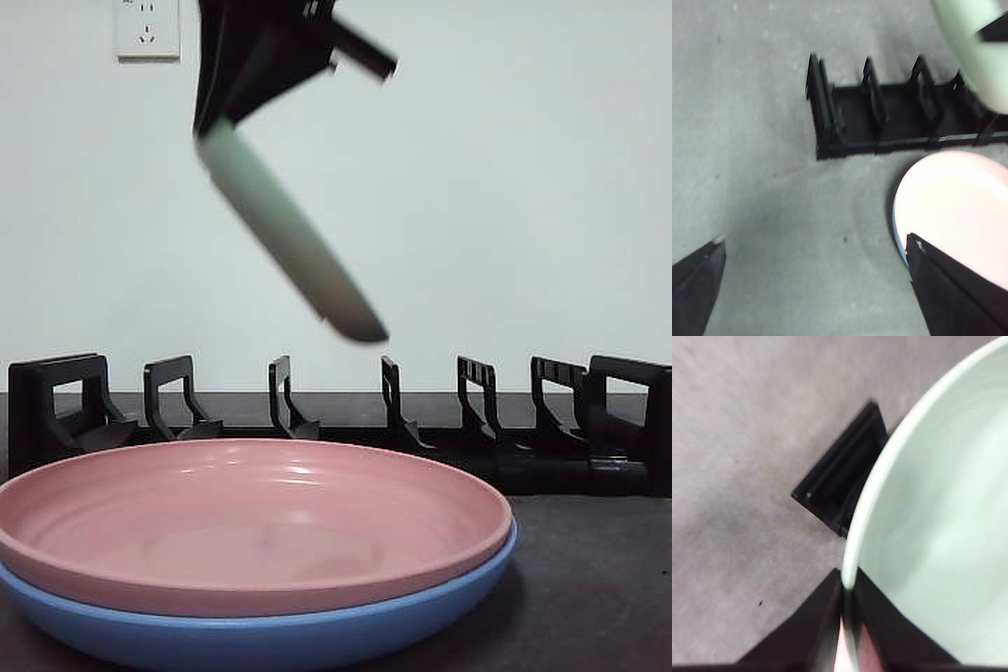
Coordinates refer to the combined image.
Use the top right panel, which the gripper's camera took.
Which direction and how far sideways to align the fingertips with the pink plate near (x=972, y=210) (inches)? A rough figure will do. 8in to the right
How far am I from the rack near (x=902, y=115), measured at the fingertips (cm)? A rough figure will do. 39cm
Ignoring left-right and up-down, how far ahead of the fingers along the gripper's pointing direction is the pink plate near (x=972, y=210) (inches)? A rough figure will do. 11in
